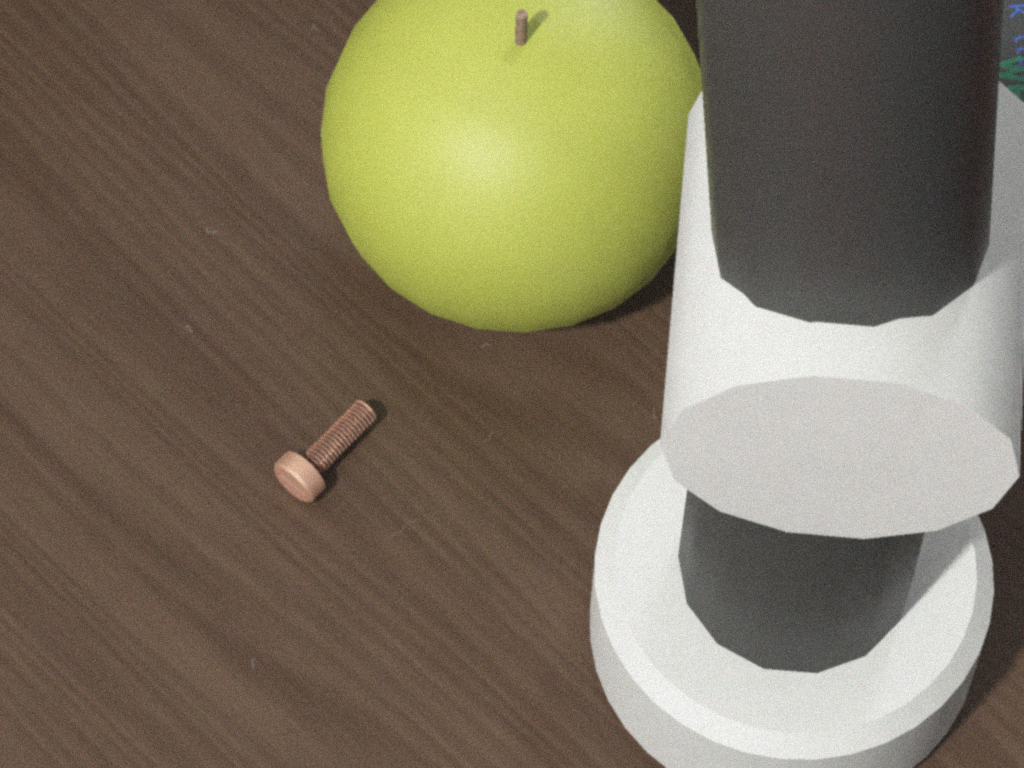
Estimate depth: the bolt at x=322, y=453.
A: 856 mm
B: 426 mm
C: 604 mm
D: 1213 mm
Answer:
A
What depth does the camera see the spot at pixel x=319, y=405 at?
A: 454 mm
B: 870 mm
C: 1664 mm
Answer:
B
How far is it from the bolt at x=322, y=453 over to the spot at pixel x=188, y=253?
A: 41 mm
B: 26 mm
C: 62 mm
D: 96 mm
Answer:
C
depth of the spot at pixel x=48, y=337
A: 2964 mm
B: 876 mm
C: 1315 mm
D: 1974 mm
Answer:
B
